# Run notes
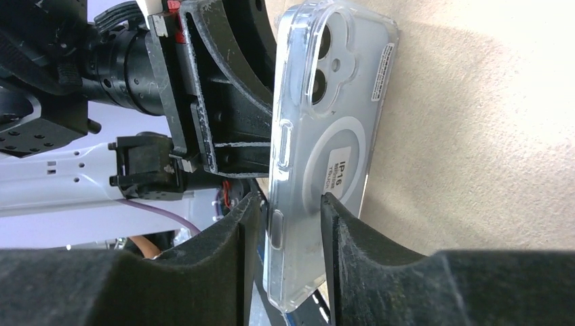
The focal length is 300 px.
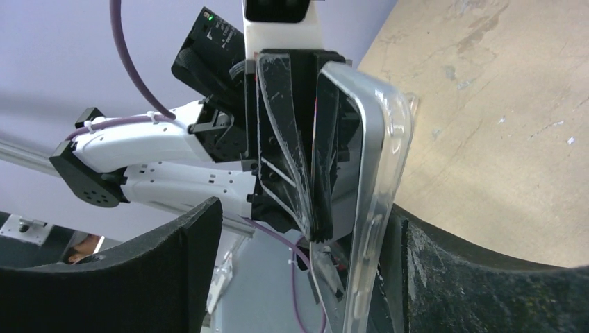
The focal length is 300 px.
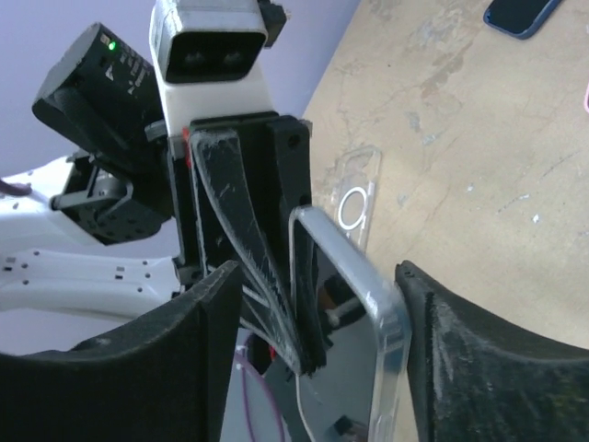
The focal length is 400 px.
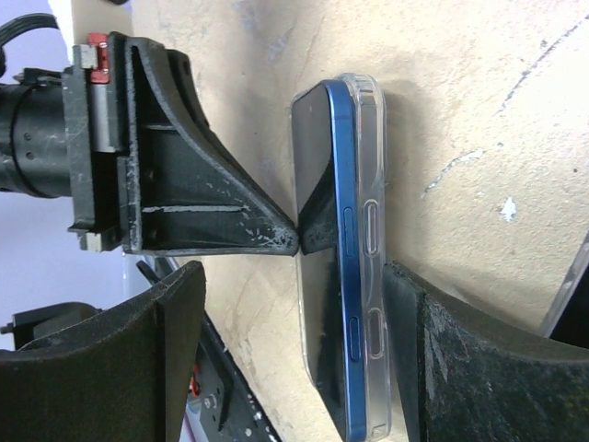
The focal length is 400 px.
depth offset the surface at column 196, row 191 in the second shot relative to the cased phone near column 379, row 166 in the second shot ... 356mm
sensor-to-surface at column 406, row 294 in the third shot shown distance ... 133mm
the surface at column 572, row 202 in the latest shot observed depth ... 110mm
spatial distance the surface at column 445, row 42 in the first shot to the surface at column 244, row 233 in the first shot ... 120mm
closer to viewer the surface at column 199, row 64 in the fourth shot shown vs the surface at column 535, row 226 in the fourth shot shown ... the surface at column 535, row 226 in the fourth shot shown
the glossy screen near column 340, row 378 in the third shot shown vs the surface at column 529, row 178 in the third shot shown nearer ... the glossy screen near column 340, row 378 in the third shot shown
